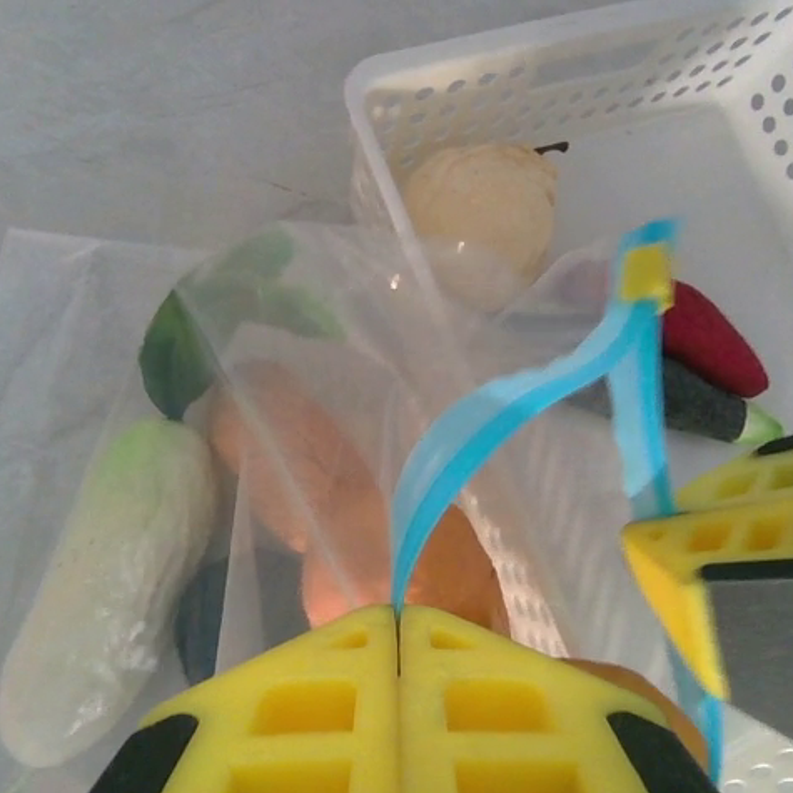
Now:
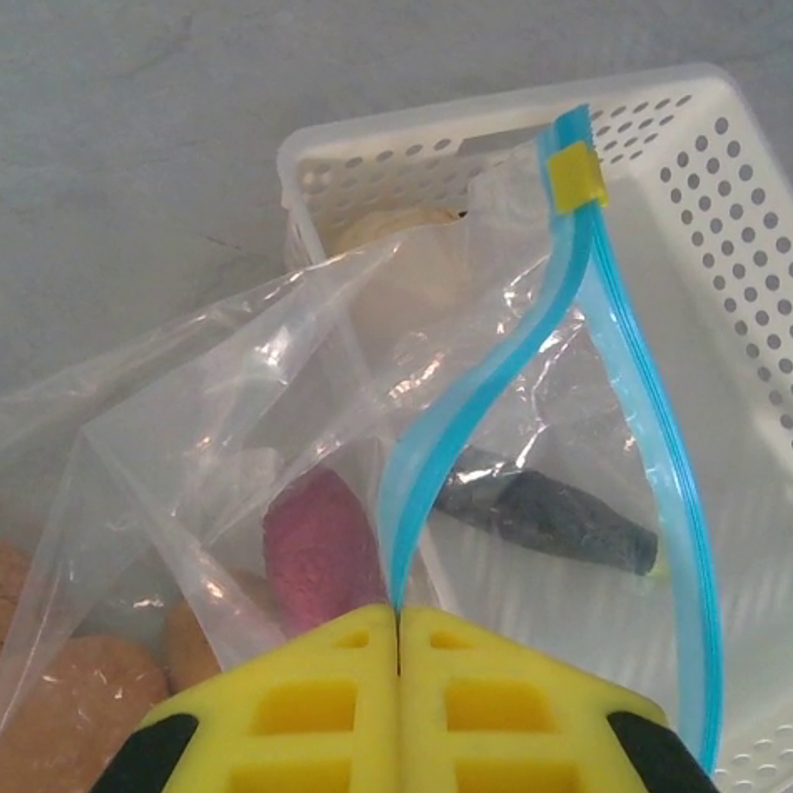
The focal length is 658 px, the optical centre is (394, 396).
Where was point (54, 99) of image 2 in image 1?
[114, 44]
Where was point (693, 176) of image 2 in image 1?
[790, 100]
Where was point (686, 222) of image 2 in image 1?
[781, 154]
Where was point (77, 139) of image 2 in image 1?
[139, 85]
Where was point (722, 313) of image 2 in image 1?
out of view
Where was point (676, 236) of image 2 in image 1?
[769, 170]
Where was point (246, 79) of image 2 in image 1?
[306, 16]
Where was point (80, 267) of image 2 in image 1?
[146, 216]
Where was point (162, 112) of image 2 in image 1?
[223, 54]
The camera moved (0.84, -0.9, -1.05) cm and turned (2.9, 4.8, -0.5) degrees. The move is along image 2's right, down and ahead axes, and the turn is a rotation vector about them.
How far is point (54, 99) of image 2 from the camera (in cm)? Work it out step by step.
In image 1: (114, 44)
Lens distortion: small
Corrected for the turn = (114, 44) rotated by (-2.9, -4.8, 0.5) degrees = (58, 70)
Shift in y = 70 - 99 = -29 px
Pixels from centre = 70 - 396 = -326 px
Depth = (focal length * move down - pixels from centre * move ahead) / shift = (658 * (-0.9) - (-326) * (-1.05)) / (-29) = (-592.2 - 342.3) / (-29) = -934.5 / (-29) = 32.2 cm
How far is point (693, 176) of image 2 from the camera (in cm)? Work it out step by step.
In image 1: (790, 100)
Lens distortion: small
Corrected for the turn = (790, 100) rotated by (-2.9, -4.8, 0.5) degrees = (714, 154)
Shift in y = 154 - 176 = -22 px
Pixels from centre = 154 - 396 = -242 px
Depth = (focal length * move down - pixels from centre * move ahead) / shift = (658 * (-0.9) - (-242) * (-1.05)) / (-22) = (-592.2 - 254.1) / (-22) = -846.3 / (-22) = 38.5 cm
